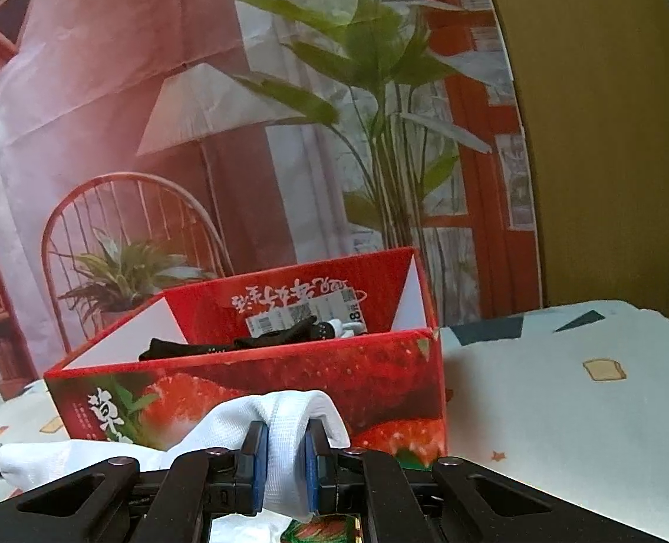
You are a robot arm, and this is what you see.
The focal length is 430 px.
Input: How far off is the spot at pixel (166, 431) from the spot at pixel (48, 132)? (Unit: meters)
Output: about 0.705 meters
Input: Is the spot at pixel (166, 431) less than 0.4 meters away from where the picture was taken? (yes/no)
Output: yes
Input: Which of these is closer to the viewer: the spot at pixel (66, 322) or the spot at pixel (508, 28)?
Output: the spot at pixel (508, 28)
Input: How far from the camera would you say the spot at pixel (370, 202) is? (Unit: meters)
Output: about 0.682 meters
Input: Estimate the camera's range to the spot at pixel (242, 75). (Unit: meters)
Output: about 0.644 meters
